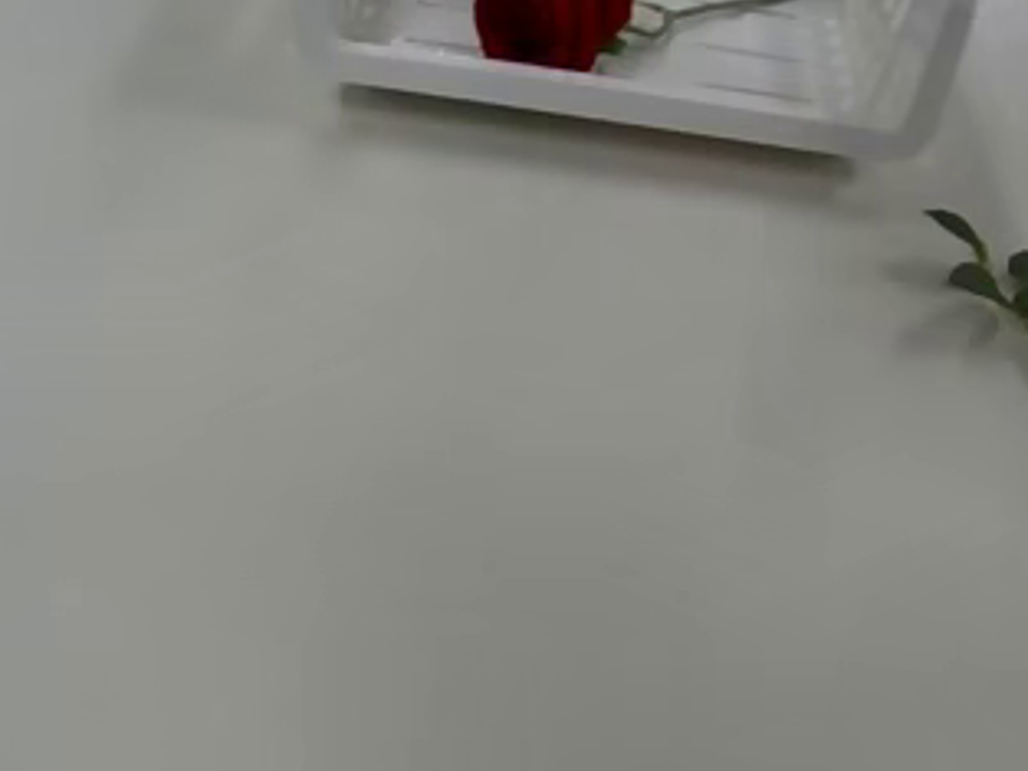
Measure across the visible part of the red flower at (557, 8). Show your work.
Real span ~ 9.1 cm
Edges: (474, 8), (632, 8)
Apparent span = 632 - 474 = 158 px
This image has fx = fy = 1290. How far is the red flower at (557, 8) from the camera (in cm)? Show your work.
Depth = focal length * real span / apparent span = 1290 * 9.1 / 158 = 74.3 cm
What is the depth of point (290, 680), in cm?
46.8
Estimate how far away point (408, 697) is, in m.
0.470
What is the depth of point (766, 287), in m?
0.670
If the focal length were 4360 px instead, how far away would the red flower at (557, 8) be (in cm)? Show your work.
Depth = focal length * real span / apparent span = 4360 * 9.1 / 158 = 251.1 cm
